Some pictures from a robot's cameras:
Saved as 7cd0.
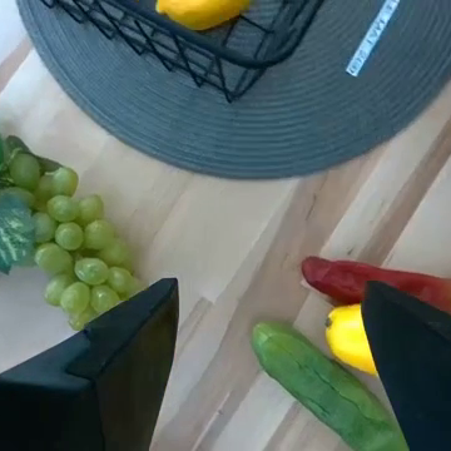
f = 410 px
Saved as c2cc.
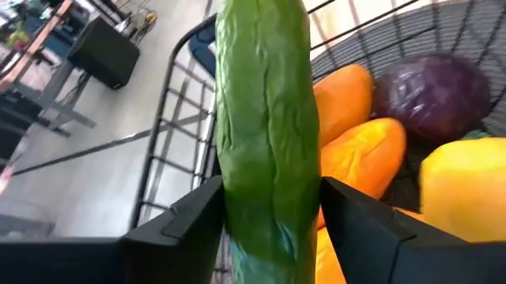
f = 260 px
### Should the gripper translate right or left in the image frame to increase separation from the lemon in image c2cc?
Left.

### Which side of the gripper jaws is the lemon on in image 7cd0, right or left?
Right.

